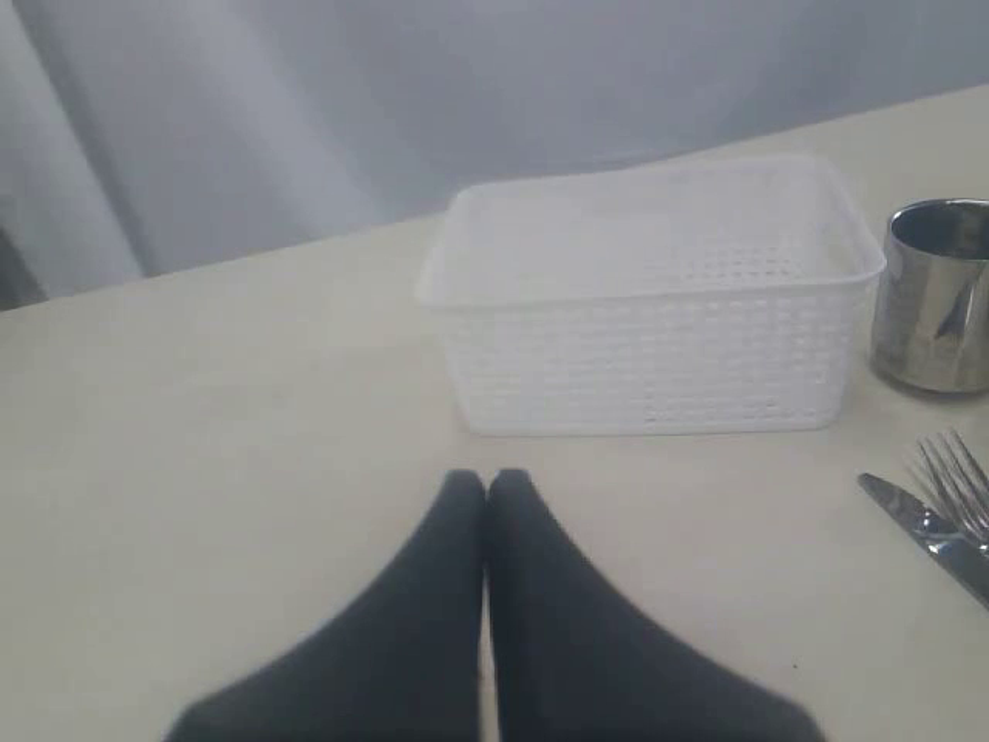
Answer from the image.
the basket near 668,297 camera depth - 34cm.
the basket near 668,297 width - 19cm.
